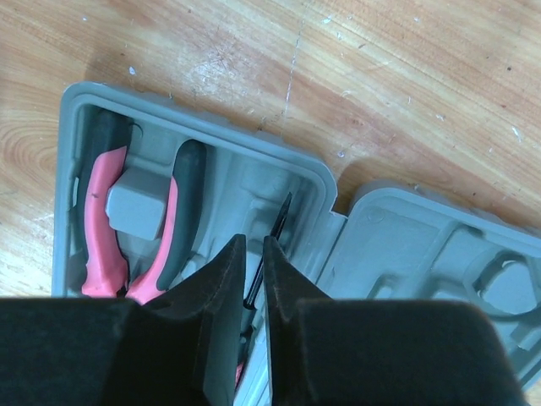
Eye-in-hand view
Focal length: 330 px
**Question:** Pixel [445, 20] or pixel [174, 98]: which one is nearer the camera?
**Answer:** pixel [445, 20]

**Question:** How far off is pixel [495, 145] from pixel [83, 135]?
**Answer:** about 18.2cm

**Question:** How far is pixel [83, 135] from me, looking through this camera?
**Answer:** about 14.2cm

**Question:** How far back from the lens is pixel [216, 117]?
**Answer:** about 14.5cm

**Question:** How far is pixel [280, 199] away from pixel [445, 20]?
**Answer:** about 9.9cm

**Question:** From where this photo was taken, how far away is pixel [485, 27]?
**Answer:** about 12.8cm

